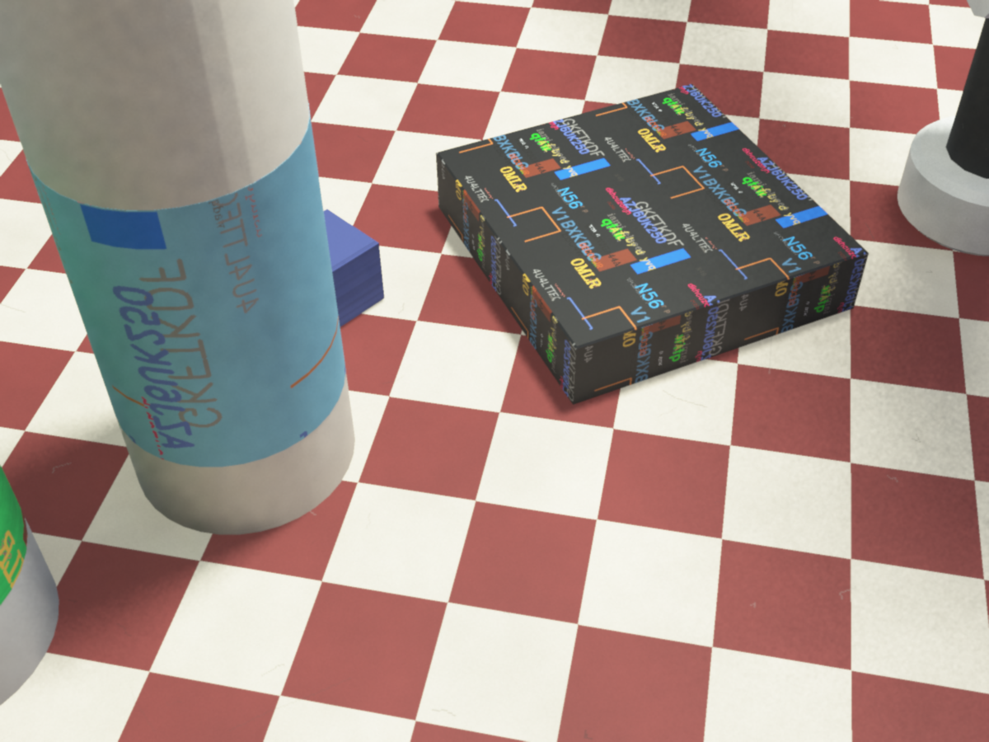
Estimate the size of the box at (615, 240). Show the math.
True size ≈ 14.7 cm
Edge pixels: (491, 283), (792, 179)
Size in pixels = √((792 - 491)² + (283 - 179)²) = 318 px
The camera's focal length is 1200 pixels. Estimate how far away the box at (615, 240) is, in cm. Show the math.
Distance = focal length × true size / size in pixels = 1200 × 14.7 / 318 = 55.5 cm
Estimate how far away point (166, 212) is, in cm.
34.9
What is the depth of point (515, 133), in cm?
58.3
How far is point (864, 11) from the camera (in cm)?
72.9
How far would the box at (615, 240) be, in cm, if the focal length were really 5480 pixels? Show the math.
Distance = focal length × true size / size in pixels = 5480 × 14.7 / 318 = 253.3 cm
